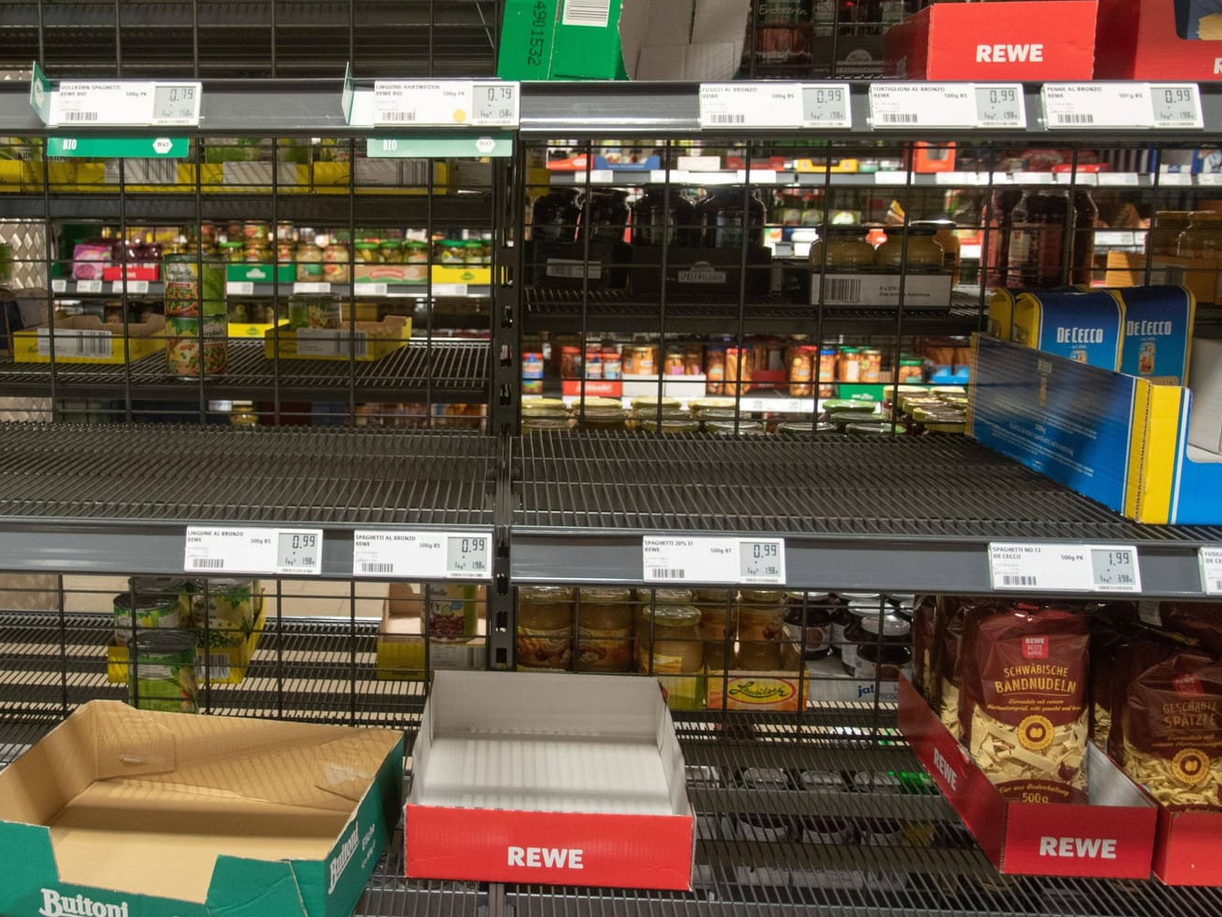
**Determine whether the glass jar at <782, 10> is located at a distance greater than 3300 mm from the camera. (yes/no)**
No.

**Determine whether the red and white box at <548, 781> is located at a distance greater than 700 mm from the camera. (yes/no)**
Yes.

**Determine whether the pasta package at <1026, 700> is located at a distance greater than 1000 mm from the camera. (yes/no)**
Yes.

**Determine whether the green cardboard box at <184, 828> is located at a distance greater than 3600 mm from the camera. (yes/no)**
No.

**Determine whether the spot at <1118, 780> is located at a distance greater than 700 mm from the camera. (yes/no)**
Yes.

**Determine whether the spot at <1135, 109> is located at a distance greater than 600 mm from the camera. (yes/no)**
Yes.

